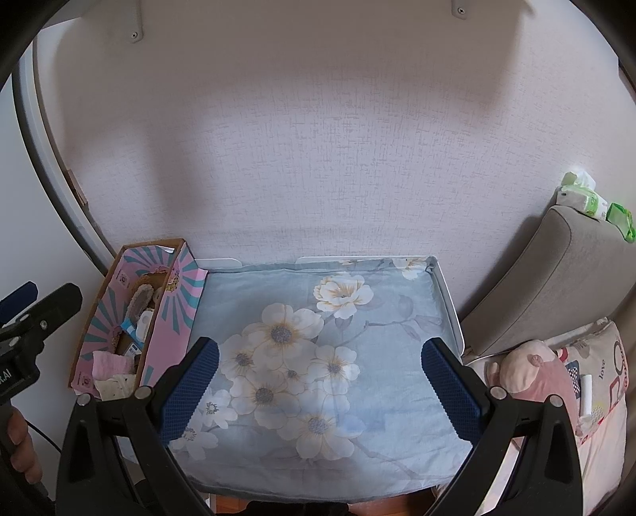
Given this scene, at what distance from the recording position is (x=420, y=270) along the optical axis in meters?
0.443

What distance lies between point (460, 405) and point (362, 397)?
304mm

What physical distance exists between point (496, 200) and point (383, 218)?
19.6 centimetres

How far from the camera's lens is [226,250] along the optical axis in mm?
409

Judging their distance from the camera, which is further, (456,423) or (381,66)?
(381,66)

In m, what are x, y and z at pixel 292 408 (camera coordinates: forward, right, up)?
(0.322, -0.034, -0.212)

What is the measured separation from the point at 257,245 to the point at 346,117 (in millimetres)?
251

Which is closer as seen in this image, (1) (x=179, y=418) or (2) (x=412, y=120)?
(1) (x=179, y=418)

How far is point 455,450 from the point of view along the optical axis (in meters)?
0.256

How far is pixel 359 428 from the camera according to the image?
0.299m

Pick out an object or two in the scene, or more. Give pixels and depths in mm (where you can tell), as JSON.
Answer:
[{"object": "small white-rimmed table", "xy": [451, 302]}, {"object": "box", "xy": [167, 326], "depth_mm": 296}, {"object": "blue flowered cloth", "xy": [326, 357], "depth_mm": 370}, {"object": "pink plush toy", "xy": [525, 365]}]

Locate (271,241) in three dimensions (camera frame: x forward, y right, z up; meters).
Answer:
(0.399, -0.073, 0.041)

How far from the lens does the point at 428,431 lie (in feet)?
0.937

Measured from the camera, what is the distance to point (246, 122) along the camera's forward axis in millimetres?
237

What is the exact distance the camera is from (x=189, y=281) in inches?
14.83

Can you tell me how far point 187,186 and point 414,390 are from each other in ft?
1.498

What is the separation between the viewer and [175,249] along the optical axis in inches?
14.86
